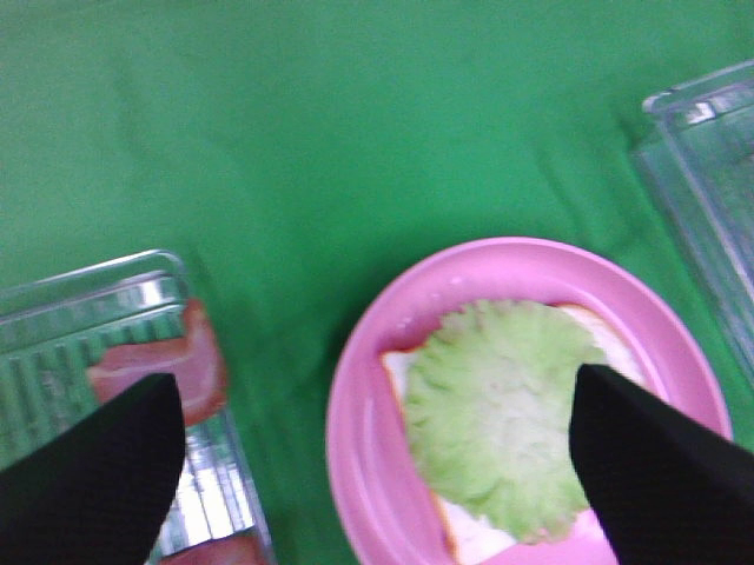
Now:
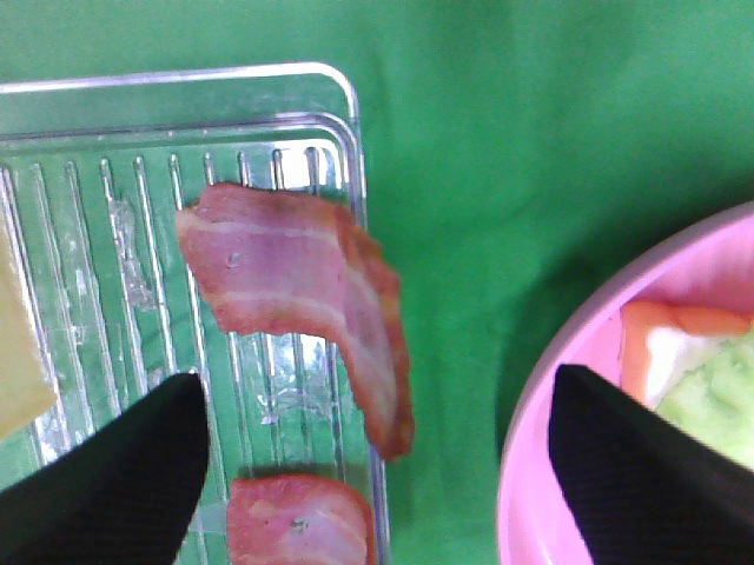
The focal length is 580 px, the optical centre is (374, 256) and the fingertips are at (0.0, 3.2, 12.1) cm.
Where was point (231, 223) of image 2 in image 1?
[125, 368]
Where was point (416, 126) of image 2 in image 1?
[228, 286]
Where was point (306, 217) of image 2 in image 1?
[174, 351]
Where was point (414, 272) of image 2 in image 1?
[250, 373]
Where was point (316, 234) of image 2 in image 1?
[181, 359]
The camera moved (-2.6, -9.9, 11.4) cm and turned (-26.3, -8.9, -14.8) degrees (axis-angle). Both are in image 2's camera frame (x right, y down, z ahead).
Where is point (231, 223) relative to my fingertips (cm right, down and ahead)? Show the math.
Match in image 1: (125, 368)
Lens distortion: small
Without the rotation = (125, 368) rotated by (26.3, 8.9, 14.8) degrees = (233, 44)
Disparity in y = 44 - 223 = -179 px
Pixels from centre = 44 - 256 = -212 px
Depth = (focal length * move down - pixels from centre * move ahead) / disparity = (580 * (-9.9) - (-212) * 11.4) / (-179) = (-5742 - (-2416.8)) / (-179) = -3325.2 / (-179) = 18.6 cm
Right of the camera = (x - centre x) * depth / focal length = (231 - 374) * 18.6 / 580 = -4.6 cm
Down from the camera = (y - centre y) * depth / focal length = (223 - 256) * 18.6 / 580 = -1.1 cm
Offset = (right, down, depth) - fingertips = (-4.6, -1.1, 18.6) - (0.0, 3.2, 12.1) = (-4.6, -4.3, 6.5) cm
Between the fingers? no
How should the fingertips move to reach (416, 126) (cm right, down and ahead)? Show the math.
Match in image 1: (228, 286)
Lens distortion: small
Without the rotation = (228, 286) rotated by (26.3, 8.9, 14.8) degrees = (345, -20)
Disparity in y = -20 - 126 = -146 px
Pixels from centre = -20 - 256 = -276 px
Depth = (focal length * move down - pixels from centre * move ahead) / disparity = (580 * (-9.9) - (-276) * 11.4) / (-146) = (-5742 - (-3146.4)) / (-146) = -2595.6 / (-146) = 17.8 cm
Right of the camera = (x - centre x) * depth / focal length = (416 - 374) * 17.8 / 580 = 1.3 cm
Down from the camera = (y - centre y) * depth / focal length = (126 - 256) * 17.8 / 580 = -4.0 cm
Offset = (right, down, depth) - fingertips = (1.3, -4.0, 17.8) - (0.0, 3.2, 12.1) = (1.3, -7.2, 5.7) cm
Between the fingers? no
